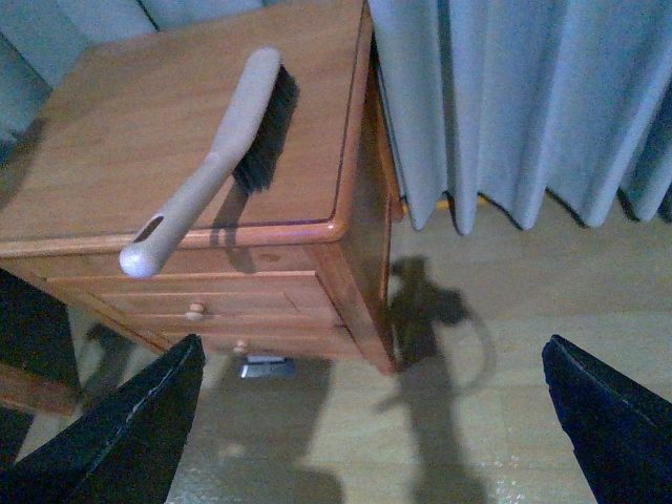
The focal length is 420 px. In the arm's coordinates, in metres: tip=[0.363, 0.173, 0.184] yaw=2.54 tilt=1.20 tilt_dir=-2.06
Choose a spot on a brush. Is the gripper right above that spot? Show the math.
Brush: pixel (227, 147)
Going straight down, the gripper lands at: (434, 479)
Offset right in the picture ~ -0.129 m
Offset up in the picture ~ 0.236 m
Picture right, in the arm's axes = (cos(yaw), sin(yaw)) = (cos(2.54), sin(2.54)) = (-0.824, 0.566)
Picture up, in the arm's axes = (-sin(yaw), cos(yaw)) = (-0.566, -0.824)
Move = offset right * picture right + offset up * picture up = -0.129 * (-0.824, 0.566) + 0.236 * (-0.566, -0.824) = (-0.027, -0.267) m
Target = tip + move = (0.363, 0.173) + (-0.027, -0.267) = (0.336, -0.094) m
Distance to move = sqrt((-0.027)**2 + (-0.267)**2) = 0.268 m
Lined up (within 0.02 m)? 0.268 >= 0.02, so no
